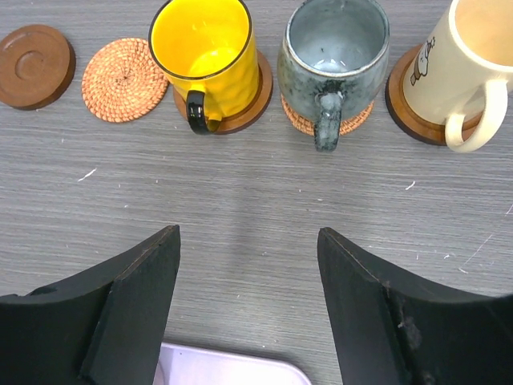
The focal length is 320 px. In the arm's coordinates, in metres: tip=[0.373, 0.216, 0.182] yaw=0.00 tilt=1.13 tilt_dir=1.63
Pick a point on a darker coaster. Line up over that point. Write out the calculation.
Darker coaster: at (234, 123)
Spot straight below the gripper: (272, 255)
Gap right in the picture ≈ -0.036 m
Gap up in the picture ≈ 0.134 m
Picture right, in the arm's axes = (cos(yaw), sin(yaw)) = (cos(0.00), sin(0.00)) = (1.000, 0.000)
Picture up, in the arm's axes = (-sin(yaw), cos(yaw)) = (0.000, 1.000)
Move = gap right × picture right + gap up × picture up = -0.036 × (1.000, 0.000) + 0.134 × (0.000, 1.000) = (-0.036, 0.134) m
Goal = tip + move = (0.373, 0.216) + (-0.036, 0.134) = (0.337, 0.350) m
Distance to move = √((-0.036)² + 0.134²) = 0.139 m
Already lined up (within 0.02 m)? 0.139 ≥ 0.02, so no
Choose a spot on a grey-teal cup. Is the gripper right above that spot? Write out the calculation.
Grey-teal cup: at (341, 51)
Spot straight below the gripper: (272, 255)
Gap right in the picture ≈ 0.070 m
Gap up in the picture ≈ 0.178 m
Picture right, in the arm's axes = (cos(yaw), sin(yaw)) = (cos(0.00), sin(0.00)) = (1.000, 0.000)
Picture up, in the arm's axes = (-sin(yaw), cos(yaw)) = (0.000, 1.000)
Move = gap right × picture right + gap up × picture up = 0.070 × (1.000, 0.000) + 0.178 × (0.000, 1.000) = (0.070, 0.178) m
Goal = tip + move = (0.373, 0.216) + (0.070, 0.178) = (0.443, 0.394) m
Distance to move = √(0.070² + 0.178²) = 0.191 m
Lined up (within 0.02 m)? 0.191 ≥ 0.02, so no
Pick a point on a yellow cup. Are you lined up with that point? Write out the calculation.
Yellow cup: at (202, 39)
Spot straight below the gripper: (272, 255)
Gap right in the picture ≈ -0.064 m
Gap up in the picture ≈ 0.213 m
Picture right, in the arm's axes = (cos(yaw), sin(yaw)) = (cos(0.00), sin(0.00)) = (1.000, 0.000)
Picture up, in the arm's axes = (-sin(yaw), cos(yaw)) = (0.000, 1.000)
Move = gap right × picture right + gap up × picture up = -0.064 × (1.000, 0.000) + 0.213 × (0.000, 1.000) = (-0.064, 0.213) m
Goal = tip + move = (0.373, 0.216) + (-0.064, 0.213) = (0.309, 0.429) m
Distance to move = √((-0.064)² + 0.213²) = 0.222 m
Lined up (within 0.02 m)? 0.222 ≥ 0.02, so no
